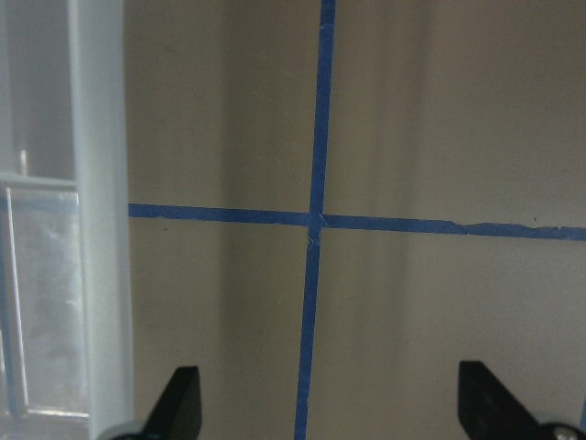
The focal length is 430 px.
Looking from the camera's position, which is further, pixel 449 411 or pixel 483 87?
pixel 449 411

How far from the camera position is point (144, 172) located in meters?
0.31

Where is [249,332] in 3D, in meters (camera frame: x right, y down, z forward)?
(-0.036, 0.088, 0.334)

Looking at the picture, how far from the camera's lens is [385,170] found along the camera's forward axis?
0.31 meters

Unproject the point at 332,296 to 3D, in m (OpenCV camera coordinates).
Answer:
(0.029, 0.059, 0.328)

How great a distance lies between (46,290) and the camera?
0.33 m

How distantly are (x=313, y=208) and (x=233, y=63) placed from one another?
0.383 ft

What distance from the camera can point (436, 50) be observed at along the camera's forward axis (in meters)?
0.29

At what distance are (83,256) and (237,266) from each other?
4.57 inches

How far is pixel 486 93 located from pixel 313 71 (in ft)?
0.40

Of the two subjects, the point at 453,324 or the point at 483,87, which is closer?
the point at 483,87

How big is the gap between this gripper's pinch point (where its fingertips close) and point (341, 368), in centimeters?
19.2

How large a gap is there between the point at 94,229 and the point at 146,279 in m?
0.05

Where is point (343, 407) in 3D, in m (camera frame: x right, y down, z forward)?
(0.040, 0.152, 0.347)

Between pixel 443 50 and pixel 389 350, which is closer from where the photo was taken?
pixel 443 50

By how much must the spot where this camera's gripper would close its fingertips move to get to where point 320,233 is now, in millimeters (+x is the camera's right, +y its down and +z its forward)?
(7, -48, 159)

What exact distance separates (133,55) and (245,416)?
289mm

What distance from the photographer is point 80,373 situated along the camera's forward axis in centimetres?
34.0

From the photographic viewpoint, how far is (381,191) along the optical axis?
1.026ft

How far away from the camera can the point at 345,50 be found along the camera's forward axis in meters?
0.29

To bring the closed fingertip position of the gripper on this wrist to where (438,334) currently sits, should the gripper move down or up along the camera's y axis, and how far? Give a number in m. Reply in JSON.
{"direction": "down", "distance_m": 0.032}

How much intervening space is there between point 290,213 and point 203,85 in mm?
109

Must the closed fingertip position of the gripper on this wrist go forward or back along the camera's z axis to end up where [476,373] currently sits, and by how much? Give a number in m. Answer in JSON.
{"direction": "back", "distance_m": 0.027}

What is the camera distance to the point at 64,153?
30.6 cm

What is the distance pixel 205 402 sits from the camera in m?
0.35
